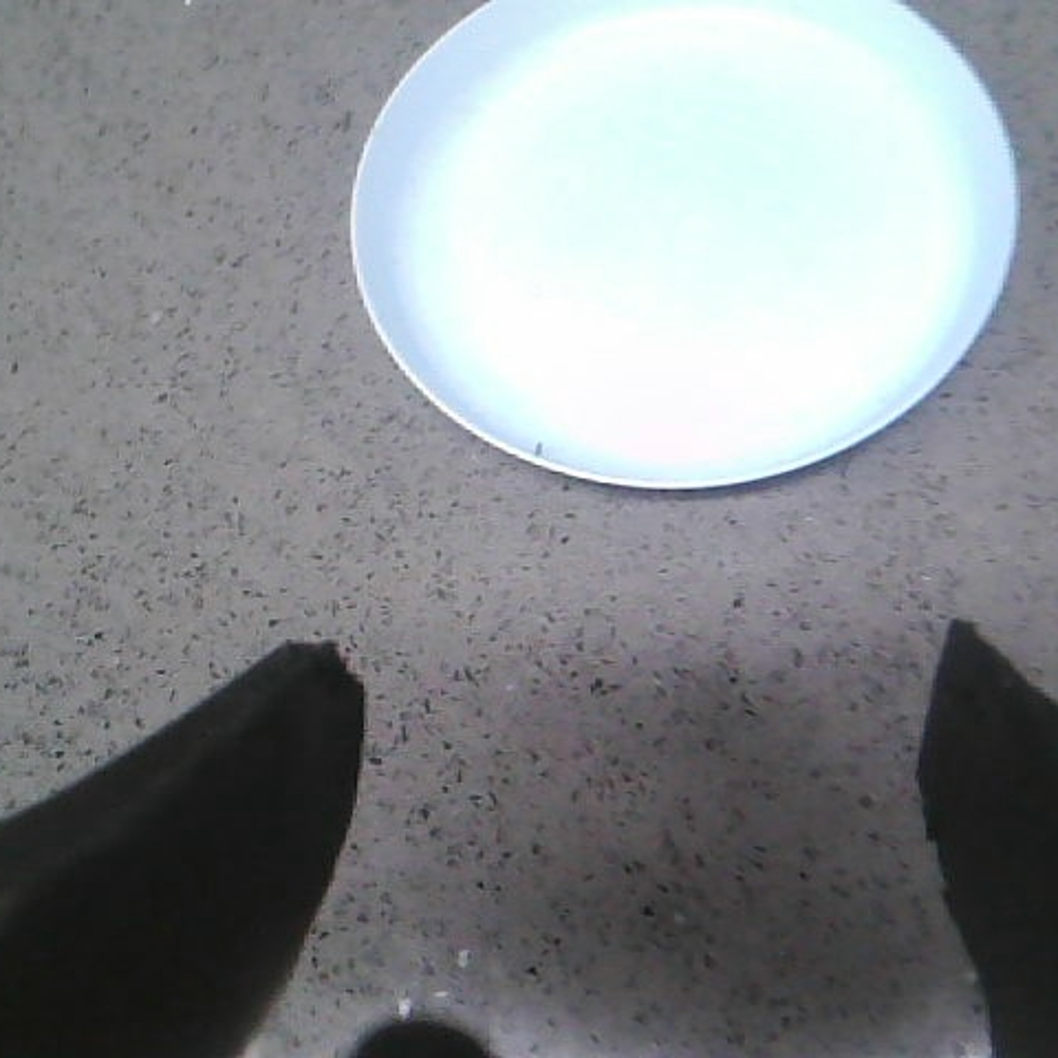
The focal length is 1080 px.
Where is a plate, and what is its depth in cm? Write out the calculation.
Pixel: (675, 243)
Opposite edges: (353, 244), (1012, 244)
Size in pixels = 1012 - 353 = 659 px
Real size ≈ 18.2 cm
Depth = focal length × real size / size in pixels = 1080 × 18.2 / 659 = 29.8 cm
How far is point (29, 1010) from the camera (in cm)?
6.6
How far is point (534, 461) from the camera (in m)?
0.281
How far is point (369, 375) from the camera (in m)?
0.313
